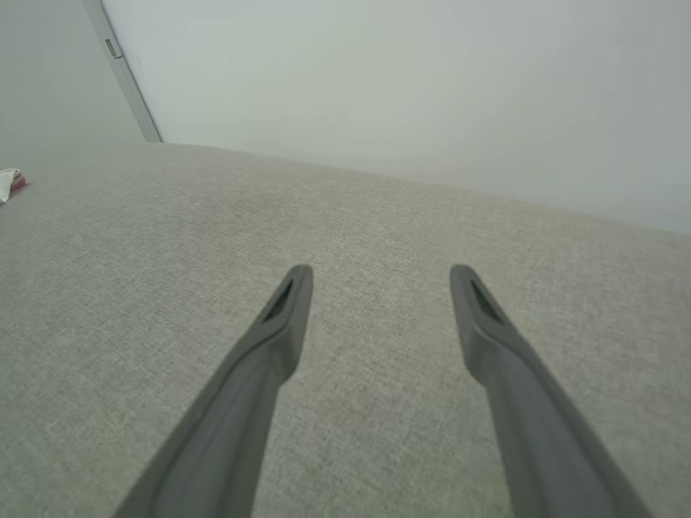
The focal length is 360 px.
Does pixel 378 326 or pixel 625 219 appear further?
pixel 625 219

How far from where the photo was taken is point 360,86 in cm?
46.3

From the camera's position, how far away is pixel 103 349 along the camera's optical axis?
18.5 centimetres

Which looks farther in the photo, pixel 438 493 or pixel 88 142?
pixel 88 142

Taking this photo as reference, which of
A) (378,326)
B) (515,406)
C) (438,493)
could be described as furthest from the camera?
(378,326)

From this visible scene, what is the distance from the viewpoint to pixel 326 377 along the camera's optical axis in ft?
0.505

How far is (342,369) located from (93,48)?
79.9 centimetres

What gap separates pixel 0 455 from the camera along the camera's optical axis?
0.486ft

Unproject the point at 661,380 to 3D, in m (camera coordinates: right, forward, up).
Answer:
(0.130, 0.131, -0.050)

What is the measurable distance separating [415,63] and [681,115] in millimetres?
273

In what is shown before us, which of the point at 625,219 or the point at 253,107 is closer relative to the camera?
the point at 625,219

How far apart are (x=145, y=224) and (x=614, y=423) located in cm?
31.6

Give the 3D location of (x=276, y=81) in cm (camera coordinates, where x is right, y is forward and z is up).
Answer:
(-10.3, 53.7, 26.7)

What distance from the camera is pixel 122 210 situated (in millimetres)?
311

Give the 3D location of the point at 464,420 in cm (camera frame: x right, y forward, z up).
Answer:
(4.5, 13.0, -6.1)

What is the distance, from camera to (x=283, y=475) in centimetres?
12.6

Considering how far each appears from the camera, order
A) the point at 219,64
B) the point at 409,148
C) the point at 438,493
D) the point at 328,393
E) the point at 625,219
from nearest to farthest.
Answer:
the point at 438,493 → the point at 328,393 → the point at 625,219 → the point at 409,148 → the point at 219,64

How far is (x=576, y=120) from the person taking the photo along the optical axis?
34.3 cm

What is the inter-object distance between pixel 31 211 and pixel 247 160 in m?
0.204

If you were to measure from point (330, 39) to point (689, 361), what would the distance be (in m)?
0.484

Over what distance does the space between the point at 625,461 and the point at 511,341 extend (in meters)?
0.087

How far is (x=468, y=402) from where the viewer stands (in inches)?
5.36

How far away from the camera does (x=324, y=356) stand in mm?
163
